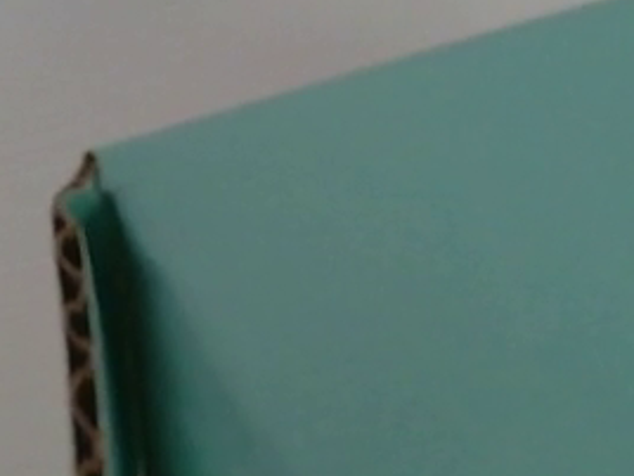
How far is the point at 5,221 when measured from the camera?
0.230 metres

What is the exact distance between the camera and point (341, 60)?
0.921 feet

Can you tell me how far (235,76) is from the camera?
0.877 ft

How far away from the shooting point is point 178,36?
0.875 ft

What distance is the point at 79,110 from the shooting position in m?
0.248

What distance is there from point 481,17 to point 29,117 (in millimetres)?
146

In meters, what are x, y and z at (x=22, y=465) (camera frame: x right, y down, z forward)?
(-0.069, 0.053, 0.209)

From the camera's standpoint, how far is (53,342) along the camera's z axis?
0.222m

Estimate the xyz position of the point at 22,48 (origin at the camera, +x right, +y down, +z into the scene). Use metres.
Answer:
(-0.081, -0.052, 0.250)

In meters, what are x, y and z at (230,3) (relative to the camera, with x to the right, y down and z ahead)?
(-0.026, -0.069, 0.276)

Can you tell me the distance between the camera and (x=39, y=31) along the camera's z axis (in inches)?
9.97

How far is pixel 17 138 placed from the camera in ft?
0.785

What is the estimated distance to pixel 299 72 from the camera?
0.901 feet
